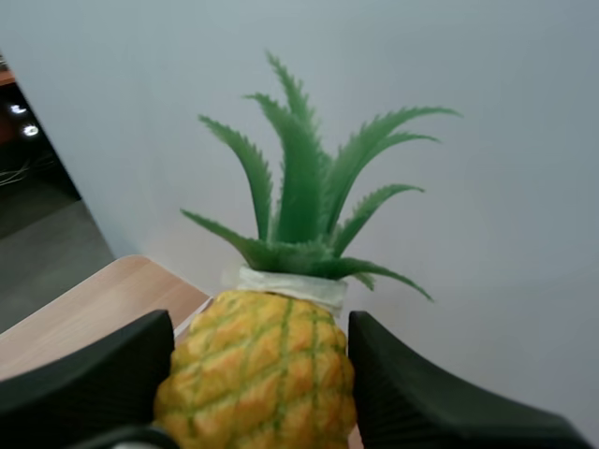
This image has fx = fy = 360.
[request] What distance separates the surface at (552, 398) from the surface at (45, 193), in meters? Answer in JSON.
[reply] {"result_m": 2.778}
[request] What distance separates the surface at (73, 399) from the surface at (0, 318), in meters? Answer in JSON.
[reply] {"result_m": 2.009}
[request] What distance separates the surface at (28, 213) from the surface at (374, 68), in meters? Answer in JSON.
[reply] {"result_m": 2.572}
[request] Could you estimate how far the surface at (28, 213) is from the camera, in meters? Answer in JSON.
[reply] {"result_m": 2.165}
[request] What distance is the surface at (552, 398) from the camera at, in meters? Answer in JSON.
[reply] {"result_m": 0.313}
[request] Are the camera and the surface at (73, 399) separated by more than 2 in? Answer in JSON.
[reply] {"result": true}
